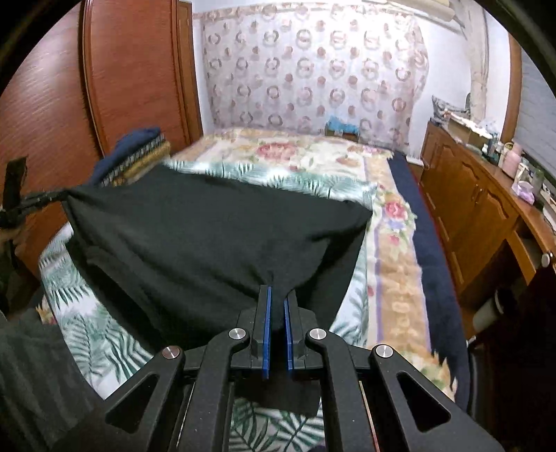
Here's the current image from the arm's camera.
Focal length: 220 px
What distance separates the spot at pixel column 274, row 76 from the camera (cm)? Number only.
186.8
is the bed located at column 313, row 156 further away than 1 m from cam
yes
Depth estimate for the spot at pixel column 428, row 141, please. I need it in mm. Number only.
1690
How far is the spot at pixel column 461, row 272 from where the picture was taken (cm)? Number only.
102.3
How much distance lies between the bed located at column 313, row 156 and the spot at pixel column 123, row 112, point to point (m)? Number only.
1.158
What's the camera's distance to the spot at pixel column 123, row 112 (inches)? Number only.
31.1
